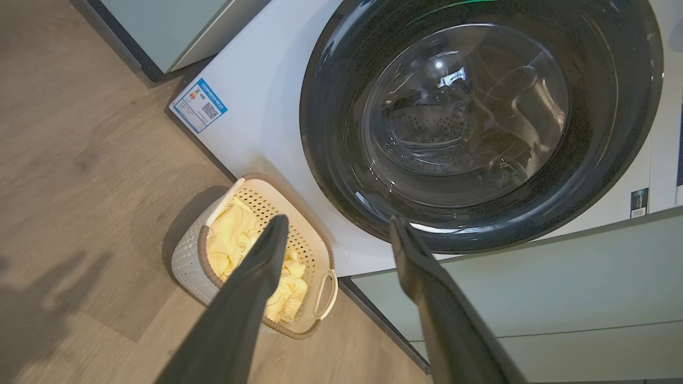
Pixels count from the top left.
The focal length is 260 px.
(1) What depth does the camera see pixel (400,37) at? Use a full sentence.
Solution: The estimated depth of pixel (400,37) from the camera is 34.3 centimetres.
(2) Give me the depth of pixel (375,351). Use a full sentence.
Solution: Pixel (375,351) lies at roughly 88.3 centimetres from the camera.
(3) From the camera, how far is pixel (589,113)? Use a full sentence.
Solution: From where the picture was taken, pixel (589,113) is about 34.9 centimetres away.
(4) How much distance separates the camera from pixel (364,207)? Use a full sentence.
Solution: The distance between the lens and pixel (364,207) is 50.5 centimetres.
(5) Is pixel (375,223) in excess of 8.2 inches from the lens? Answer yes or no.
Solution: yes
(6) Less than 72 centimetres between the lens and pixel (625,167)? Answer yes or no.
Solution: yes
